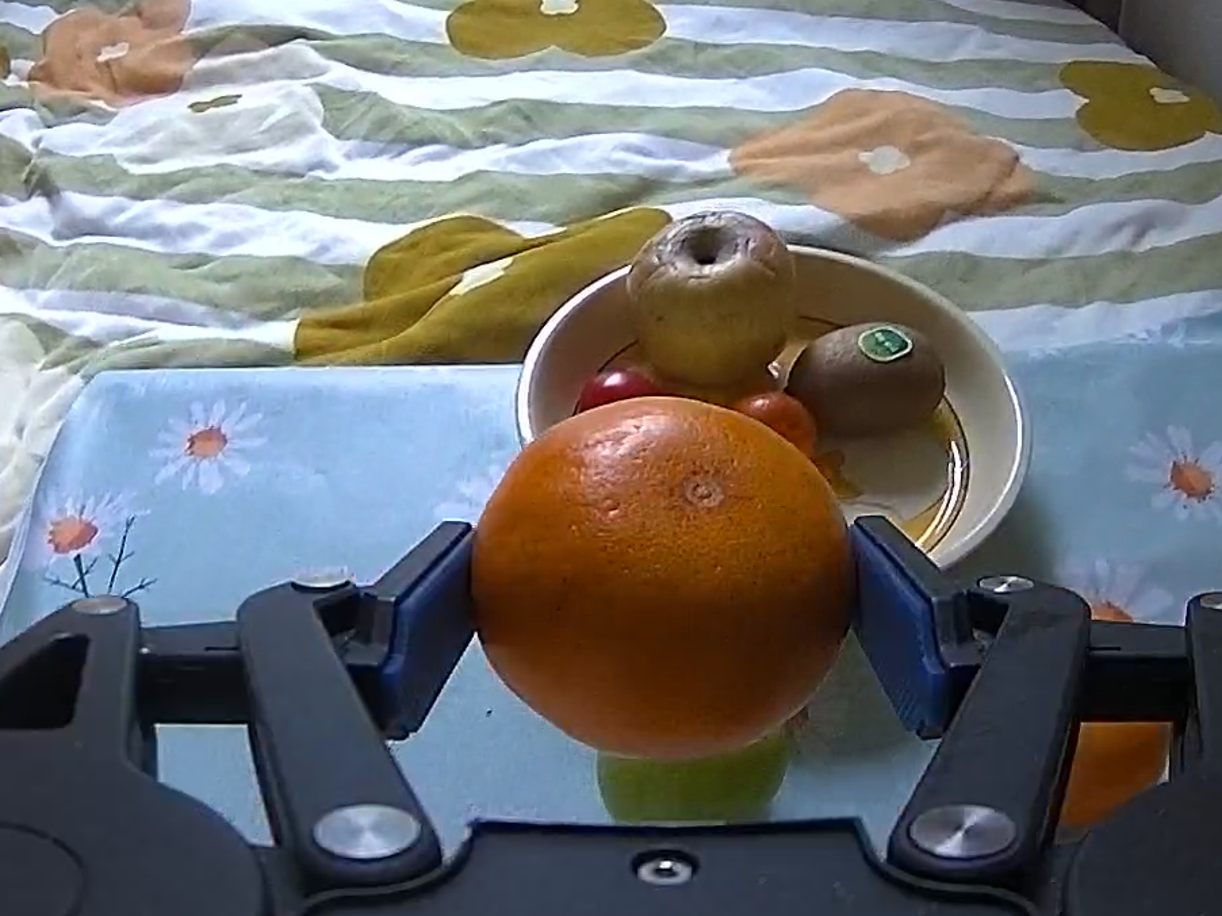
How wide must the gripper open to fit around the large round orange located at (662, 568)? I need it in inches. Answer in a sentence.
A grasp on the large round orange located at (662, 568) requires a jaw opening of about 2.0 inches.
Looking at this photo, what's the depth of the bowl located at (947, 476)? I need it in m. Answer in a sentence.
Measured from the camera, the bowl located at (947, 476) is 0.388 meters away.
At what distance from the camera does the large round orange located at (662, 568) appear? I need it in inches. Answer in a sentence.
The estimated depth of the large round orange located at (662, 568) from the camera is 4.8 inches.
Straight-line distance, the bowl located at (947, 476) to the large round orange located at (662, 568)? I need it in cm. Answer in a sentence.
In the real scene, the bowl located at (947, 476) and the large round orange located at (662, 568) are separated by 29.1 centimeters, point to point.
